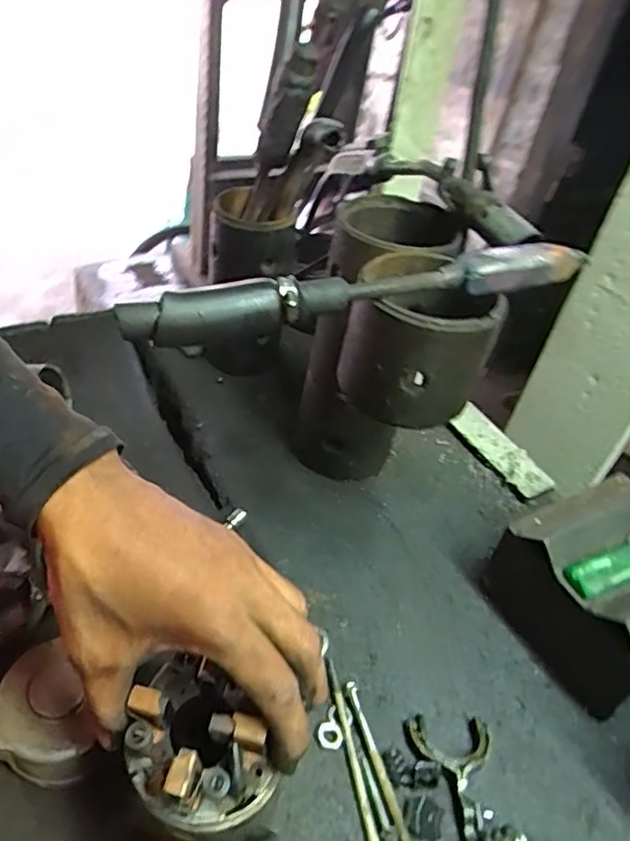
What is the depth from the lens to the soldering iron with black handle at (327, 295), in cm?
35.0
